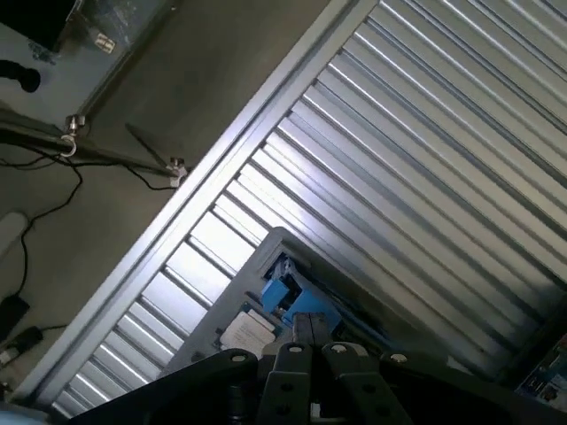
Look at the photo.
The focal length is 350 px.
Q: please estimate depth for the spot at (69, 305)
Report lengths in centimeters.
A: 119.8
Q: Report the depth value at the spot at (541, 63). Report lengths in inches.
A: 13.3
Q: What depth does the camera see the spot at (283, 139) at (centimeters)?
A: 34.6
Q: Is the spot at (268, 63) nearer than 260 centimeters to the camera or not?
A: yes
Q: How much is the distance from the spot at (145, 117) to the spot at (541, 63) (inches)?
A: 44.2
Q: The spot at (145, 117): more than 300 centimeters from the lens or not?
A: no
